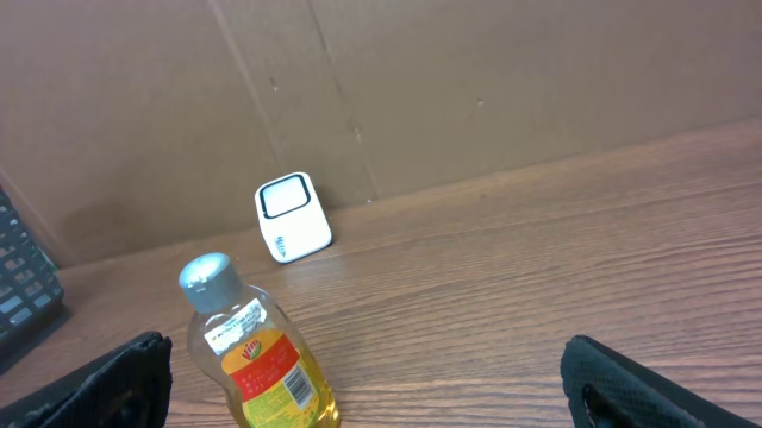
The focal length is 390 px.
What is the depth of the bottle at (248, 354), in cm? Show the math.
Actual size ≈ 5.7 cm
Endpoints: (214, 379), (292, 324)
Apparent size = √((292 - 214)² + (379 - 324)²) = 95 px
Depth = focal length · actual size / apparent size = 390 · 5.7 / 95 = 23.4 cm
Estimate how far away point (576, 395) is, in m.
0.09
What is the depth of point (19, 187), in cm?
79.9
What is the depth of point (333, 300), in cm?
43.9
